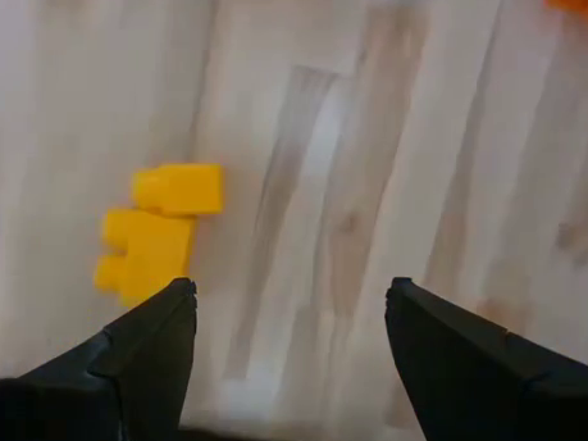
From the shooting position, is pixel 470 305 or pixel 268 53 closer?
pixel 268 53

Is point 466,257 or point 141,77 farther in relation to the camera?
point 466,257

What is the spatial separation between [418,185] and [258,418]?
0.21m

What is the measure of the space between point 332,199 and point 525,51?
0.543 ft

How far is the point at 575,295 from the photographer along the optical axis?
0.34m

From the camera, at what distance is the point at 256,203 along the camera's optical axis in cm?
29.2

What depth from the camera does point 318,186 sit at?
29.6cm

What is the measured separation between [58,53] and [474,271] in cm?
33.1

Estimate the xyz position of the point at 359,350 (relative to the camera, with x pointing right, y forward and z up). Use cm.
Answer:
(4.9, 32.1, -9.9)

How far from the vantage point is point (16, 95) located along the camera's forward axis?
260mm

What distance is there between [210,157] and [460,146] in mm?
176

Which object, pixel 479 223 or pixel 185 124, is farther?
pixel 479 223

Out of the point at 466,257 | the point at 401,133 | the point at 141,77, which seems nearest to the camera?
the point at 141,77

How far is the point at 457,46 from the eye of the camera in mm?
293

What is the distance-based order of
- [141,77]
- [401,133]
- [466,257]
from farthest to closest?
[466,257] > [401,133] > [141,77]

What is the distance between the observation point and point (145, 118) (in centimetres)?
27.3

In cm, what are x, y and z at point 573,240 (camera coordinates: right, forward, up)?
(20.6, 32.7, -1.5)

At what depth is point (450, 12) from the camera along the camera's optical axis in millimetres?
288

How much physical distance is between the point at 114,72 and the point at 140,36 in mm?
29

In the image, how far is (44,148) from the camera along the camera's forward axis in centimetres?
26.8

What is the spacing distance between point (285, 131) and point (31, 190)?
181 mm

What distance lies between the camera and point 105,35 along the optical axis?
262mm

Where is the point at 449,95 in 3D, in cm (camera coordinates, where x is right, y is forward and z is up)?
(10.6, 29.7, 8.6)
